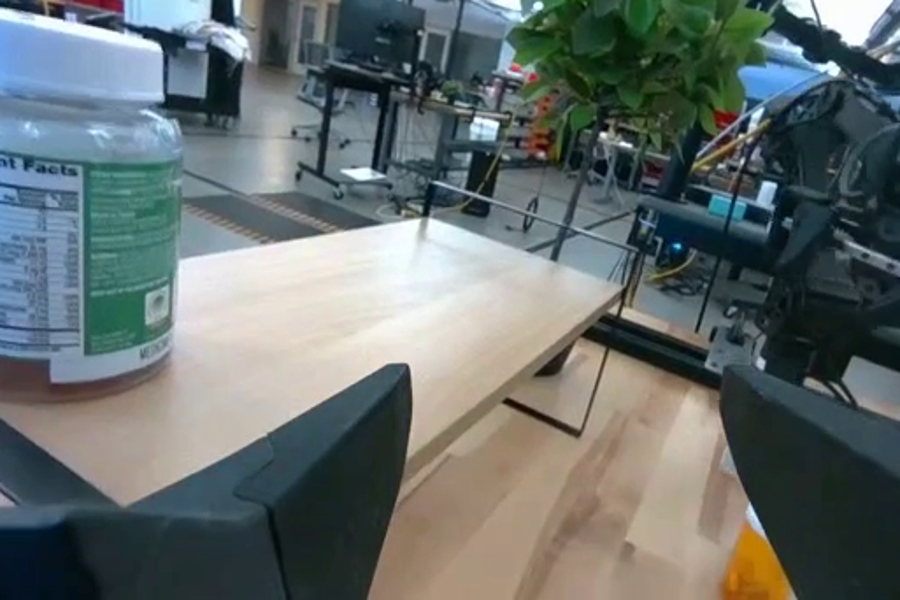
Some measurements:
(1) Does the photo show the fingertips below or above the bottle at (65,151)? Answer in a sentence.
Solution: The fingertips appear below the bottle at (65,151) in the photo.
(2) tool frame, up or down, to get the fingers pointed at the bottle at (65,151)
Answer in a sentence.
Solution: Move up.
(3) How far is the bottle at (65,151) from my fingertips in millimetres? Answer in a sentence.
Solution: Distance is 157 mm.
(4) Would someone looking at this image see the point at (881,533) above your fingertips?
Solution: No.
